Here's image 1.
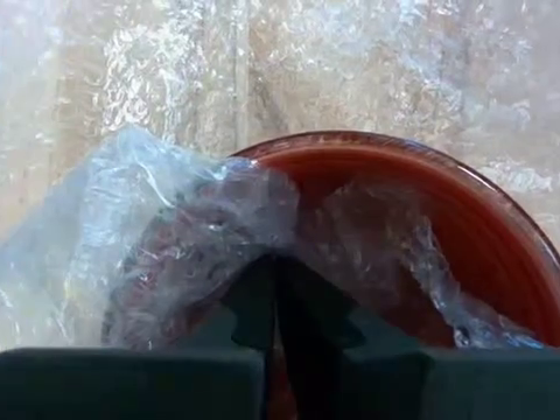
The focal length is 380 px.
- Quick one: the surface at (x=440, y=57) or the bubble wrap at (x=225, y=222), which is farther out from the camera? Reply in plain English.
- Of the pair the bubble wrap at (x=225, y=222) and the surface at (x=440, y=57), the one farther out is the surface at (x=440, y=57).
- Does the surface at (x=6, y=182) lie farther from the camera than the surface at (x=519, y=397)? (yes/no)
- yes
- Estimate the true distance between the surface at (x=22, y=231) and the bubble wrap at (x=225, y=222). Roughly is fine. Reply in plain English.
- The distance of the surface at (x=22, y=231) from the bubble wrap at (x=225, y=222) is about 4 inches.
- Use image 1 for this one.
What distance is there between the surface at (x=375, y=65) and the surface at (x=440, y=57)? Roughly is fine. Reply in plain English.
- As the crow flies, the surface at (x=375, y=65) to the surface at (x=440, y=57) is 1 inch.
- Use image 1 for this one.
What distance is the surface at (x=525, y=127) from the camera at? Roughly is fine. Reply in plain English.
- The camera is separated from the surface at (x=525, y=127) by 7 inches.
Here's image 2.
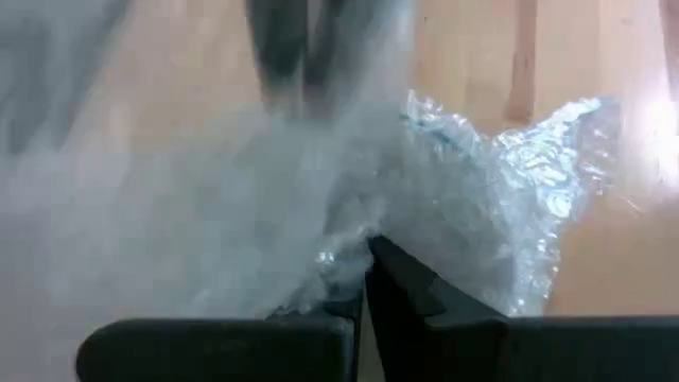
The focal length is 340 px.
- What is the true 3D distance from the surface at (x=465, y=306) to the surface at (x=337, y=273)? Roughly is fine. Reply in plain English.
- Measured in 3D, the distance from the surface at (x=465, y=306) to the surface at (x=337, y=273) is 1 inch.
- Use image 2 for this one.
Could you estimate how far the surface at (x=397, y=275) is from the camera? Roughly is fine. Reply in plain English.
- The distance from the camera to the surface at (x=397, y=275) is 3 inches.
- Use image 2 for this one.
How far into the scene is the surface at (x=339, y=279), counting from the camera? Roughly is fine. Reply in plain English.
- The depth of the surface at (x=339, y=279) is 3 inches.
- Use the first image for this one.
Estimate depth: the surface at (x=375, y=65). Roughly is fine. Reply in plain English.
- The surface at (x=375, y=65) appears at a camera distance of 7 inches.
